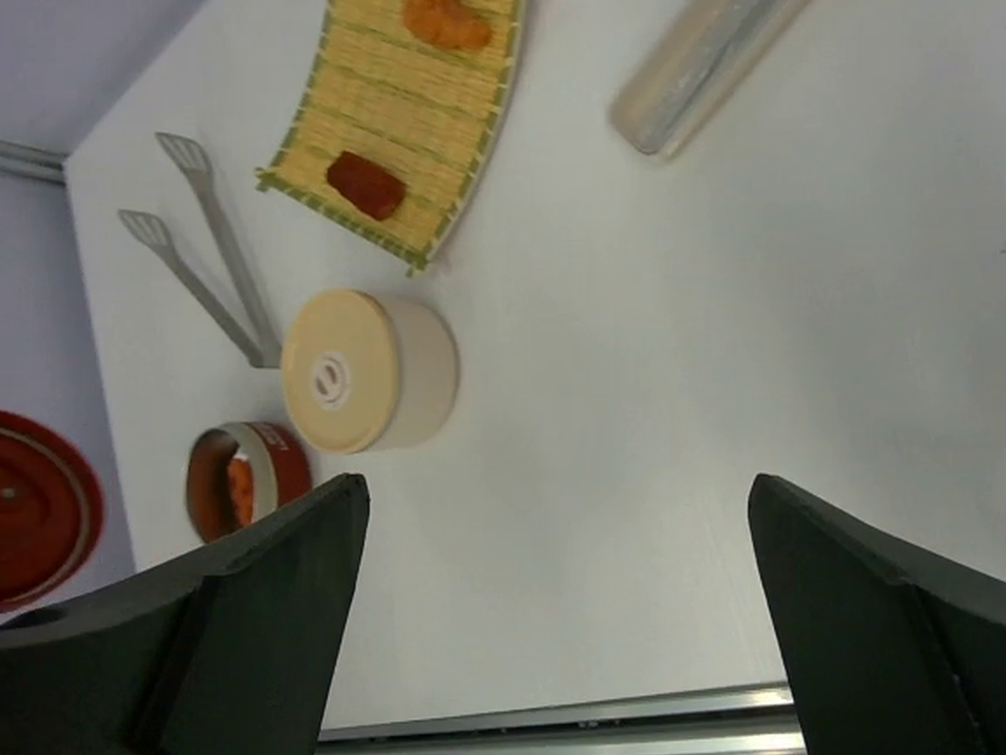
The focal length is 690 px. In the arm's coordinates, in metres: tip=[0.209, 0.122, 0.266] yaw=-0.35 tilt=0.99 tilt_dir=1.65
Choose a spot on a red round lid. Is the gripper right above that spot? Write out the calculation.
Red round lid: at (53, 506)
Going straight down, the gripper lands at: (818, 436)
Error right in the picture ≈ -0.330 m
Error up in the picture ≈ -0.033 m
Picture right, in the arm's axes = (cos(yaw), sin(yaw)) = (cos(-0.35), sin(-0.35)) = (0.939, -0.343)
Picture up, in the arm's axes = (-sin(yaw), cos(yaw)) = (0.343, 0.939)
Move = error right * picture right + error up * picture up = -0.330 * (0.939, -0.343) + (-0.033) * (0.343, 0.939) = (-0.321, 0.082) m
New position = tip + move = (0.209, 0.122) + (-0.321, 0.082) = (-0.112, 0.204) m
Length of the move = sqrt((-0.321)^2 + 0.082^2) = 0.331 m
Lined up (within 0.02 m)? 0.331 >= 0.02, so no
